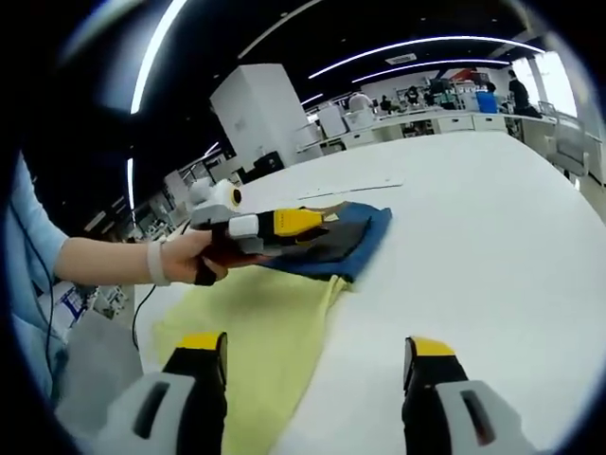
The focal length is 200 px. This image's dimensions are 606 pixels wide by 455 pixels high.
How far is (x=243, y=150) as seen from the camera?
2957 millimetres

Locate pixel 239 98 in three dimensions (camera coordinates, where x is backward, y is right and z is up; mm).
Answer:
(-2350, -1173, 2276)

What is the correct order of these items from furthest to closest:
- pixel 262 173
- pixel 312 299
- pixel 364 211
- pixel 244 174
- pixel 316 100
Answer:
pixel 316 100 → pixel 244 174 → pixel 262 173 → pixel 364 211 → pixel 312 299

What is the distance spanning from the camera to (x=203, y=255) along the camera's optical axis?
228 mm

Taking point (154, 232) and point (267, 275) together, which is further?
point (154, 232)

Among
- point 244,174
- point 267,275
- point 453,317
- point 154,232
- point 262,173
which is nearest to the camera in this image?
point 453,317

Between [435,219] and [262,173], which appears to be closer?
[435,219]

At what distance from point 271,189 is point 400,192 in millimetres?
649

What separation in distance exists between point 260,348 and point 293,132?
3218 millimetres

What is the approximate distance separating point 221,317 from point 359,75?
6719 millimetres

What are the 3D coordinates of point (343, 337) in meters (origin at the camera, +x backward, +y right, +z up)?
(-0.165, 0.026, -0.085)

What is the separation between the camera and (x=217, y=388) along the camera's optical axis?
67mm

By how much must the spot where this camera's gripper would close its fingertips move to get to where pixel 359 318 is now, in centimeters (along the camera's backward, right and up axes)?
(-4.8, 3.1, -1.5)

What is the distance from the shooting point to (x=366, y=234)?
271 millimetres

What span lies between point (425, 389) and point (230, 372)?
19.4 centimetres

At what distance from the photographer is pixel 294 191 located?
2.178 feet

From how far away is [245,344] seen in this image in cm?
19.7

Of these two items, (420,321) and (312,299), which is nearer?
(420,321)

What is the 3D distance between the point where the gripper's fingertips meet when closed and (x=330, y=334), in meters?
0.06

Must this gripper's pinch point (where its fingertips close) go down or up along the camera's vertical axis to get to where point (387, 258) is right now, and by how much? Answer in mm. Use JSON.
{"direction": "up", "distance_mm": 37}

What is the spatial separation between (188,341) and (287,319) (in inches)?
5.28

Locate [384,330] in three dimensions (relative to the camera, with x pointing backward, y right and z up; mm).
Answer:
(-153, 61, -75)

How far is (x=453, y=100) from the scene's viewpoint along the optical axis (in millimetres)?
3132

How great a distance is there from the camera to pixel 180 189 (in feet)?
16.07

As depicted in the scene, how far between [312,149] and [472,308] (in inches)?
128.08

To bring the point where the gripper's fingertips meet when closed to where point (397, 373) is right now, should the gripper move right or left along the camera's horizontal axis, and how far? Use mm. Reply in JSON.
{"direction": "right", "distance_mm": 51}

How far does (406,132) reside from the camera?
3741mm
